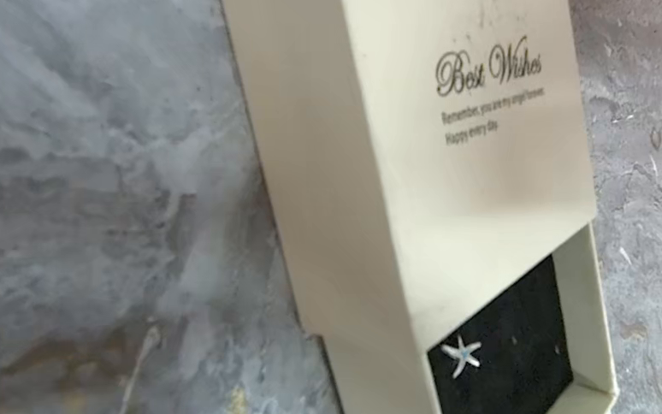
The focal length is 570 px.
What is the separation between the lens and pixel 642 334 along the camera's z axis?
242 mm

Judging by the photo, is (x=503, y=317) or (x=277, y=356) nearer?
(x=277, y=356)

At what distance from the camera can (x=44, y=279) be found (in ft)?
0.341

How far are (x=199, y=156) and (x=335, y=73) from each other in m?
0.033

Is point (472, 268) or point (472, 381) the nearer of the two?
point (472, 268)

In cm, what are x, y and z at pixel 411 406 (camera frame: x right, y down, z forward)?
(1.7, 3.6, 11.3)

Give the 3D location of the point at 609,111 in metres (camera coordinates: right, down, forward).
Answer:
(0.118, -0.038, 0.223)

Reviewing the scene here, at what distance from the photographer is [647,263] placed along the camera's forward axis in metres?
0.247

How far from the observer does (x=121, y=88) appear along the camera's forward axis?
0.110 meters

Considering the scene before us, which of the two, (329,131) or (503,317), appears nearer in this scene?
(329,131)

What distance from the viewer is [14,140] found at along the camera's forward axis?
0.101 metres

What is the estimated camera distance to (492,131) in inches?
4.56

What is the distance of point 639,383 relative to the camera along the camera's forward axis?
0.240m

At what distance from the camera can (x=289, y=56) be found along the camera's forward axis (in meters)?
0.108

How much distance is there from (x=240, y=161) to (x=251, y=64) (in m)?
0.018

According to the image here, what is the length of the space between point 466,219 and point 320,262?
0.030m

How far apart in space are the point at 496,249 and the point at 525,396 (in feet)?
0.211
